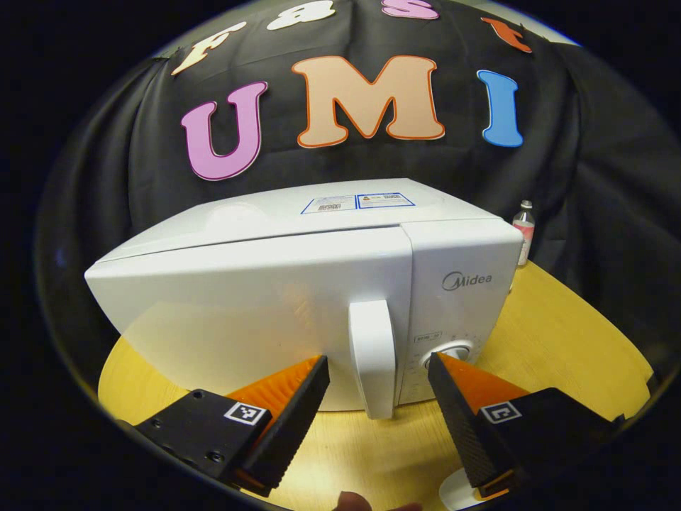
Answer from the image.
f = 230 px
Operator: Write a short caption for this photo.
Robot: Gripper facing a white microwave
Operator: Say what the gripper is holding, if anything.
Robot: Nothing, it's open and empty
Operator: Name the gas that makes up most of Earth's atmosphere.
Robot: Nitrogen
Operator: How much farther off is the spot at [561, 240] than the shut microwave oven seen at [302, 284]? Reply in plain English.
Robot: The spot at [561, 240] is more remote from the camera than the shut microwave oven seen at [302, 284] by 41.5cm.
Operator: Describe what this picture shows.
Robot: A gripper with orange and black fingers faces a closed white Midea microwave on a wooden table, with colourful letters on a black curtain behind it.
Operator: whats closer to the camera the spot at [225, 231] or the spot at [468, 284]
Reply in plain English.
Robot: Comparing how far the spot at [225, 231] and the spot at [468, 284] are from the camera, the nearer is the spot at [468, 284].
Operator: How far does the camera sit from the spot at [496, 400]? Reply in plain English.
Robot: Relative to the camera, the spot at [496, 400] sits at a depth of 6.2cm.
